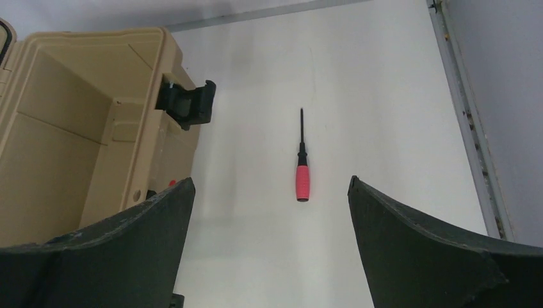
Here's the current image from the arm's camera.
* **the screwdriver ahead of fingertips along the gripper's axis (centimeters):** 16.8
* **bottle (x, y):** Not visible
